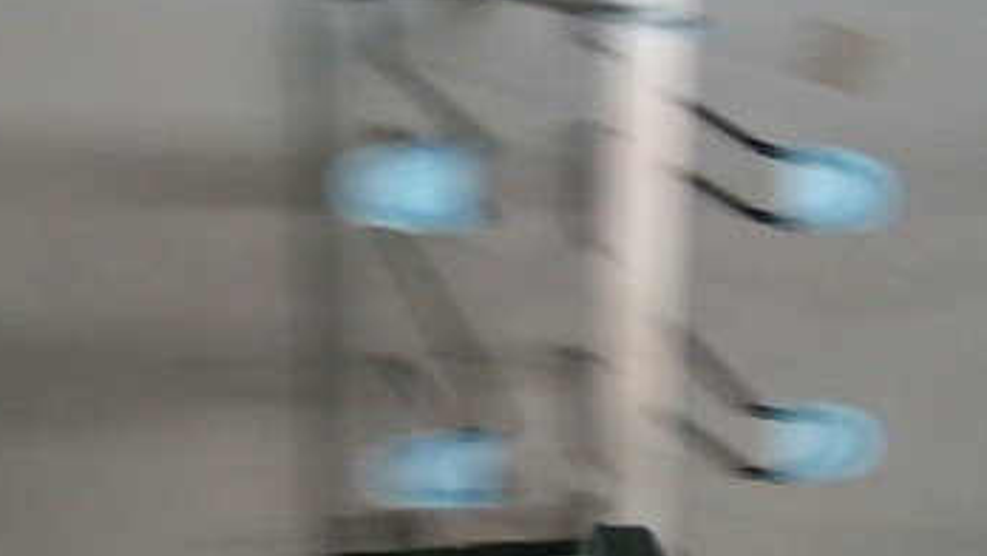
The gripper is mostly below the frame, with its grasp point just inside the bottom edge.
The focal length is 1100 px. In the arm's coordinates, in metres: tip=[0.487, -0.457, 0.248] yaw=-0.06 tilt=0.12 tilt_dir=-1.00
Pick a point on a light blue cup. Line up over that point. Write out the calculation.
Light blue cup: at (415, 182)
Where the gripper would land: (274, 179)
Error right in the image ≈ 0.033 m
Error up in the image ≈ 0.033 m
Image right, in the arm's axes = (cos(yaw), sin(yaw)) = (cos(-0.06), sin(-0.06)) = (0.998, -0.060)
Image up, in the arm's axes = (-sin(yaw), cos(yaw)) = (0.060, 0.998)
Move = error right × image right + error up × image up = 0.033 × (0.998, -0.060) + 0.033 × (0.060, 0.998) = (0.035, 0.031) m
New position = tip + move = (0.487, -0.457) + (0.035, 0.031) = (0.522, -0.426) m
Length of the move = √(0.035² + 0.031²) = 0.047 m
Lined up to begin with (within 0.02 m)? 0.047 ≥ 0.02, so no
